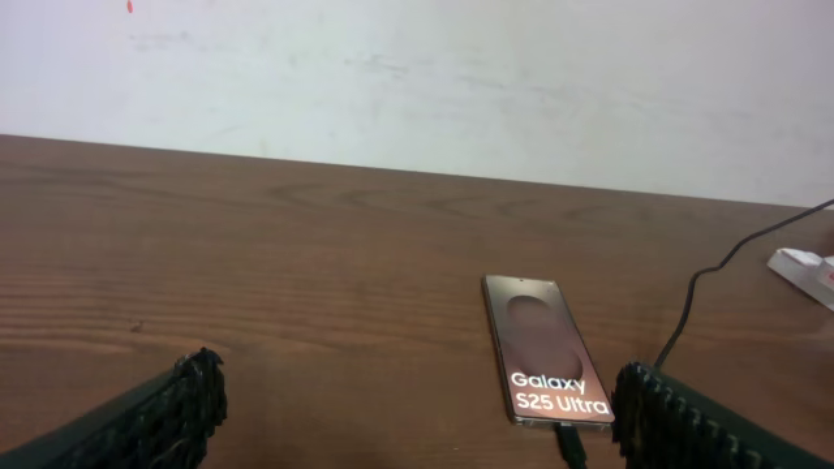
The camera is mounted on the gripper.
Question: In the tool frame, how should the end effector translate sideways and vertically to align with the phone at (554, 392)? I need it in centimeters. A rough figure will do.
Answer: You'd move 10 centimeters right and 16 centimeters down.

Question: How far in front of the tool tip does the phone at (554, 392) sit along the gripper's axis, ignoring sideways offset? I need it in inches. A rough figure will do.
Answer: 6 inches forward.

